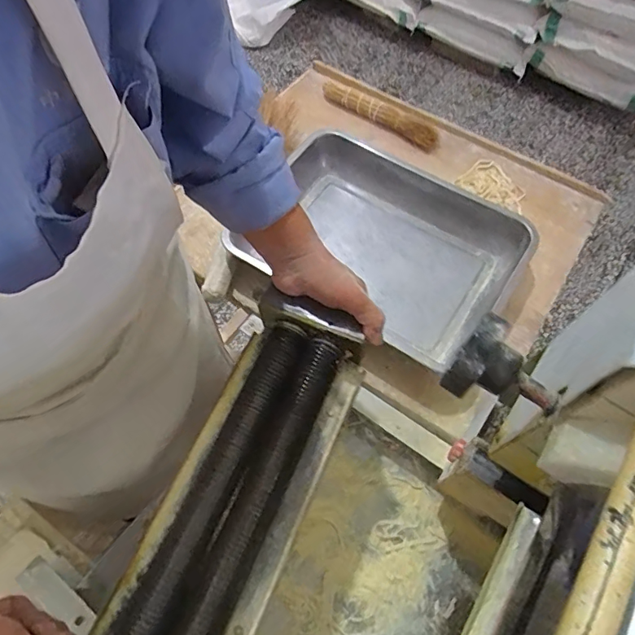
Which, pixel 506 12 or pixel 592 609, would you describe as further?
pixel 506 12

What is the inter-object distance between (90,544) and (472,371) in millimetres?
599

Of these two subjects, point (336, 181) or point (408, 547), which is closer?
point (408, 547)

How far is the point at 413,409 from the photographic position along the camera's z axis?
62.4cm

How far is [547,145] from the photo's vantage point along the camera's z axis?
178.0 cm

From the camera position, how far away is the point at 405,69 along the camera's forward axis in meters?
1.905

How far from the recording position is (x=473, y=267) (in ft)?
2.363

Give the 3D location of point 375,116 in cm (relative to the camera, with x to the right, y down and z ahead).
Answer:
(10.7, -36.9, 85.4)

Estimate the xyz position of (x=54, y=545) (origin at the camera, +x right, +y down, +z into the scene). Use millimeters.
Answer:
(-360, 312, 637)

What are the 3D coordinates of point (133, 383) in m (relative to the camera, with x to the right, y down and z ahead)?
(-0.221, 0.078, 0.558)

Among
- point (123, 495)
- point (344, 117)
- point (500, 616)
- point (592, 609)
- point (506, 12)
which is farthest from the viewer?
point (506, 12)

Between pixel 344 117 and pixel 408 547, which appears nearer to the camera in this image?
pixel 408 547

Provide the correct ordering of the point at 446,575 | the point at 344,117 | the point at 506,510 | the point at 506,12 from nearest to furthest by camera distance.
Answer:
the point at 506,510, the point at 446,575, the point at 344,117, the point at 506,12

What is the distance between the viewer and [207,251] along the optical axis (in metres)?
0.742

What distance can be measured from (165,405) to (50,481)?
0.493ft

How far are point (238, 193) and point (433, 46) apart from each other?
1.815 meters

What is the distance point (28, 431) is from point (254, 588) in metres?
0.300

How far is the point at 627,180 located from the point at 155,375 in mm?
1838

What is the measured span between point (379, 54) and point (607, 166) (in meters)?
0.994

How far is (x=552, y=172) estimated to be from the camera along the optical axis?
0.827m

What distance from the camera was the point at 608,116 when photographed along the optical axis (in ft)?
6.123

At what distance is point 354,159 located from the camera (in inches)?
30.40

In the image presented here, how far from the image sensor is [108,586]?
543 millimetres
